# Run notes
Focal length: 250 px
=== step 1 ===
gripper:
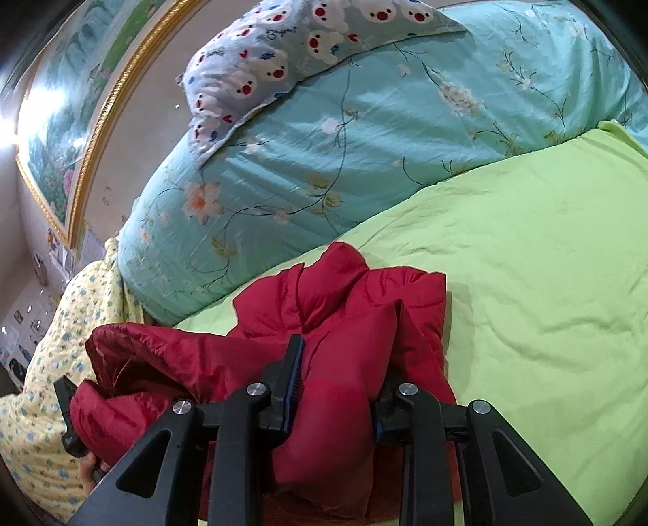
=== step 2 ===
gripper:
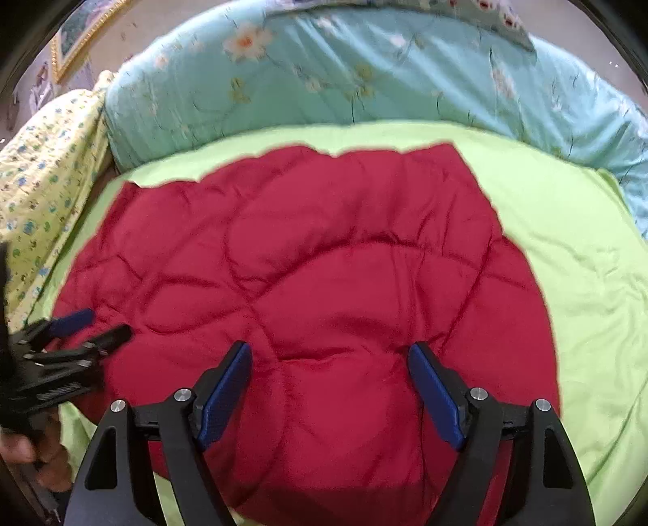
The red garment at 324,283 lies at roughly 0.128 m from the camera.
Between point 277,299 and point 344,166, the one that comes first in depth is point 277,299.
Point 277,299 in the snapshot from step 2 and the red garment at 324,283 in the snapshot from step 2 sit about 0.026 m from each other.
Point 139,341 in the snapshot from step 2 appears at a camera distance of 0.122 m.
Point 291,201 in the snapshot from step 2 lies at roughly 0.168 m from the camera.
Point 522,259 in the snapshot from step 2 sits 0.126 m from the camera.
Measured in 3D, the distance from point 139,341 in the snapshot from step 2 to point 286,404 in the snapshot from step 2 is 0.106 m.
